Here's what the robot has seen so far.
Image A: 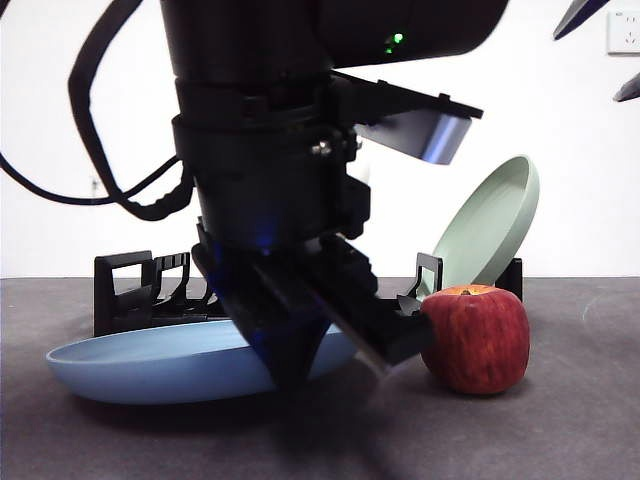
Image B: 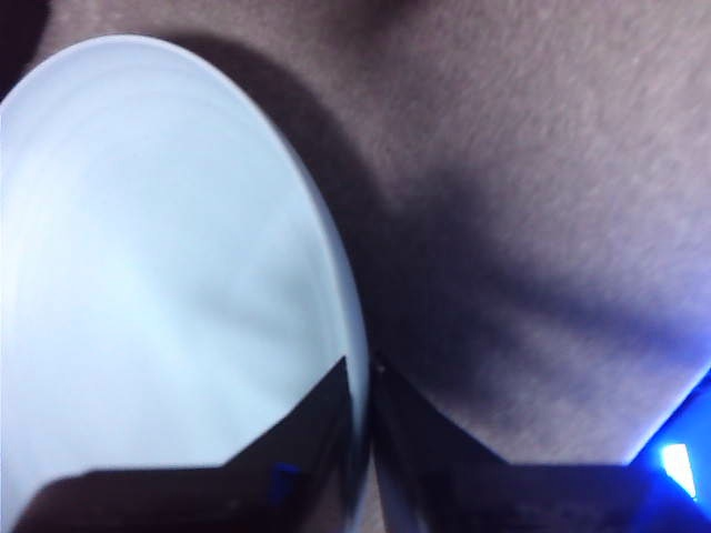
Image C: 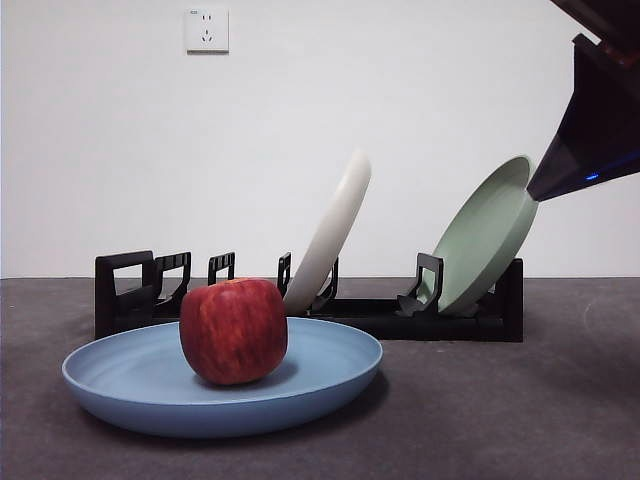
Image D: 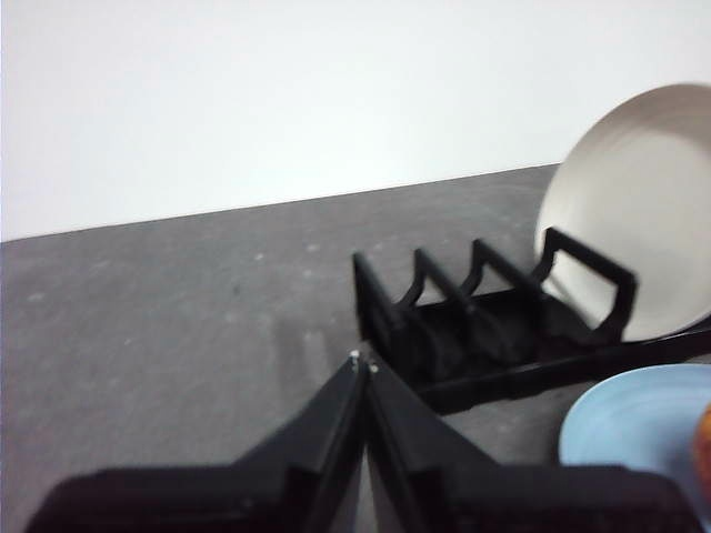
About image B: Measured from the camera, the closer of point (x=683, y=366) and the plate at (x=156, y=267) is point (x=683, y=366).
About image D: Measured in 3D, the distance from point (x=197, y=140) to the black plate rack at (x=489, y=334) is 532 millimetres.
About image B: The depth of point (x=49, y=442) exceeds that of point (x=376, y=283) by 45 millimetres.
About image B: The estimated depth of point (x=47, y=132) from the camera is 190 millimetres.
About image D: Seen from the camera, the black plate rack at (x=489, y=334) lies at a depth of 388 millimetres.
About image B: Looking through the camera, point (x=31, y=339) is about 207 millimetres away.
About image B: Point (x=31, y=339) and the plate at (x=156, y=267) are 71 millimetres apart.
